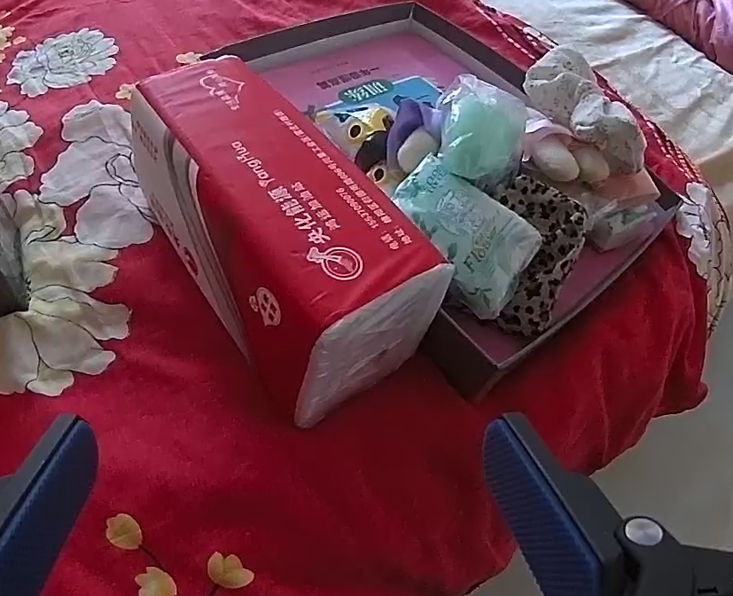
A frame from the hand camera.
Give the depth of the spot at (113, 122) relative to the camera. (in centimetres) Just the number.
34.4
Depth to the spot at (119, 249), please. (in centimetres) Just the number.
29.0
Estimate the camera's range to the spot at (340, 448). (in centimetres) Just the number.
25.0
What distance separates the spot at (100, 302) from the spot at (230, 500), in centimetres? Just the number.
13.2
How far away does the spot at (100, 302) sit from the point where this was shot, in centimetres? Just the number.
27.2
